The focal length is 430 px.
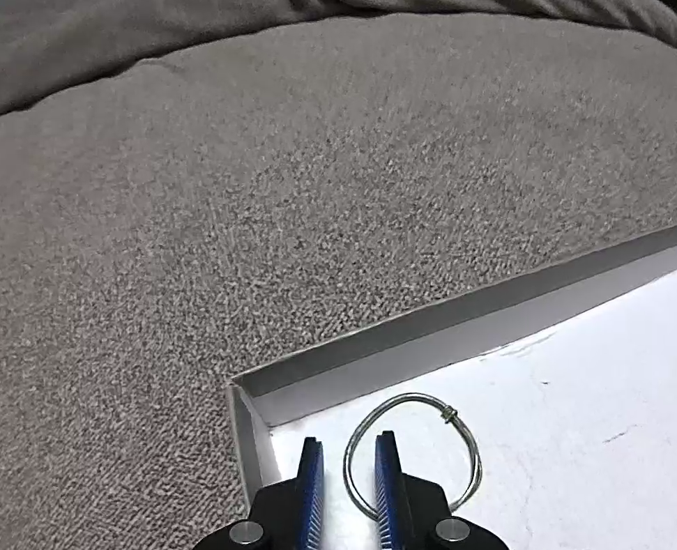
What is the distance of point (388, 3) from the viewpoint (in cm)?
47.7

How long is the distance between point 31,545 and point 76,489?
1.44 inches

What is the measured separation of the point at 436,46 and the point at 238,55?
0.21 m

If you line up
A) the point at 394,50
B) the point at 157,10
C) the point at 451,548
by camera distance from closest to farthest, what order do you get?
the point at 451,548 < the point at 394,50 < the point at 157,10

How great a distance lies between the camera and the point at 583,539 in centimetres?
10.8

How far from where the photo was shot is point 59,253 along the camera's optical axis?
0.764 feet

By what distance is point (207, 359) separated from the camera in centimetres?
17.4

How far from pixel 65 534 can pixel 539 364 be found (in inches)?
8.09

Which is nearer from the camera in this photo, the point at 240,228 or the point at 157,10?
the point at 240,228

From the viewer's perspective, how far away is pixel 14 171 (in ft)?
1.07

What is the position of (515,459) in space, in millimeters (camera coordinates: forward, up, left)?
(131, -63, -62)

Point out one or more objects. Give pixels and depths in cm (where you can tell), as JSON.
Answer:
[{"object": "silver wire bangle", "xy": [411, 452]}, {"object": "grey bed cover", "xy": [212, 198], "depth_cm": 24.6}, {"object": "shallow white tray", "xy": [595, 275], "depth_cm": 15.4}]

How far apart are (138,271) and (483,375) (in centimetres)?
17.7

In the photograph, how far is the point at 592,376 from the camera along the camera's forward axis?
148mm

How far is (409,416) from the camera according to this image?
5.72 inches

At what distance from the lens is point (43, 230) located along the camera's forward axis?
252 mm

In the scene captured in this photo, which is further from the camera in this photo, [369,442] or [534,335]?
[534,335]

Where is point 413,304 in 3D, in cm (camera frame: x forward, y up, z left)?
(17.9, -1.2, -3.2)
